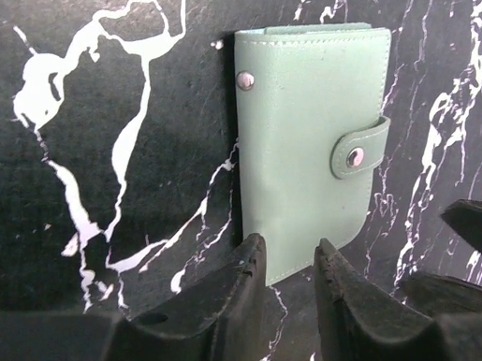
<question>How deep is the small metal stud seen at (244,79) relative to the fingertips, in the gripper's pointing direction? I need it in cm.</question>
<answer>4.0</answer>
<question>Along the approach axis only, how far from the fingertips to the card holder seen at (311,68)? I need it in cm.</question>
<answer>4.9</answer>
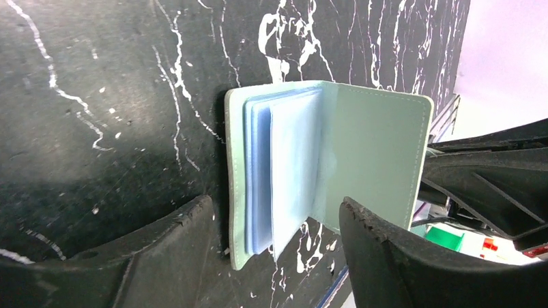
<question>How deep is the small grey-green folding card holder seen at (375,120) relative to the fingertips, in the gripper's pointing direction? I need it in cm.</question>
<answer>4.8</answer>
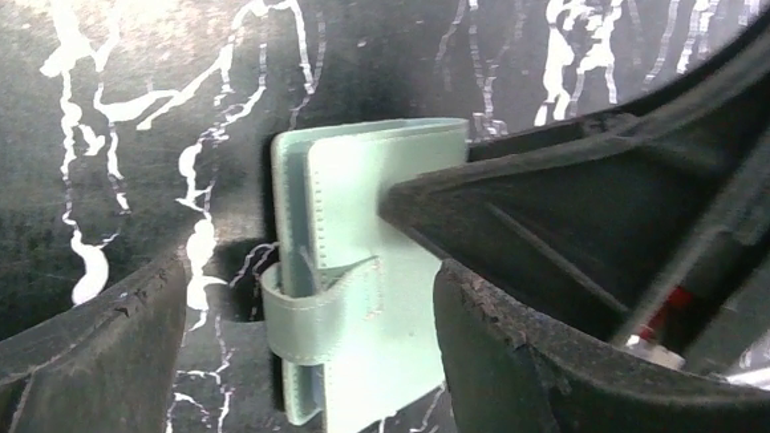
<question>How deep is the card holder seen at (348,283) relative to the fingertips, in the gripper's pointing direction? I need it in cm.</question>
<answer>1.5</answer>
